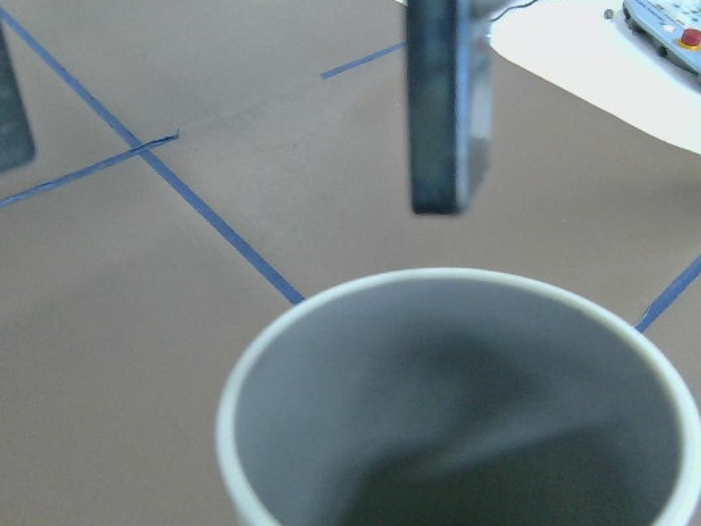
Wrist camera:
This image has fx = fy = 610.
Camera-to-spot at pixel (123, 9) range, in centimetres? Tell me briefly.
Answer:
Maybe 72.6 cm.
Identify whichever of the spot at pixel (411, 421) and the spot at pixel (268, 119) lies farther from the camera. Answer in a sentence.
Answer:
The spot at pixel (268, 119) is further.
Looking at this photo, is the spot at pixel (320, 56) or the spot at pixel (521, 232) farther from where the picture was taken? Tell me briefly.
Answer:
The spot at pixel (320, 56).
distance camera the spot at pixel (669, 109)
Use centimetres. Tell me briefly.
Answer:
Approximately 81.7 cm.
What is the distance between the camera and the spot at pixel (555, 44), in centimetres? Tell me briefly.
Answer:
Depth: 92.9 cm.
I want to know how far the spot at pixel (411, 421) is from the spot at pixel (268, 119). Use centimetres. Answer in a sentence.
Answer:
I get 48.4 cm.
